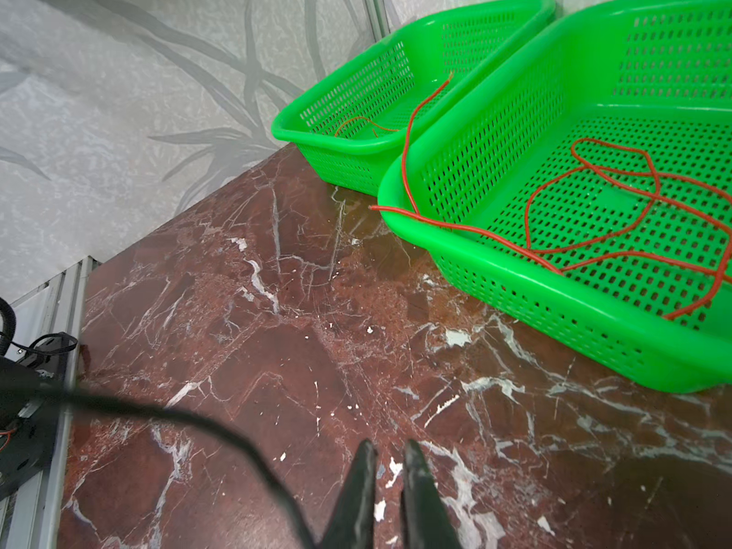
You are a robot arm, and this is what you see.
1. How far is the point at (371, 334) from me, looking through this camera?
279 mm
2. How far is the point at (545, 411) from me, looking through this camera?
193 mm
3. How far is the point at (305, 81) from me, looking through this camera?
675 mm
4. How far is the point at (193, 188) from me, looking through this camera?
656 mm
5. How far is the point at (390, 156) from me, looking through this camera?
312 mm
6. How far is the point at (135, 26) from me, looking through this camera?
515 mm
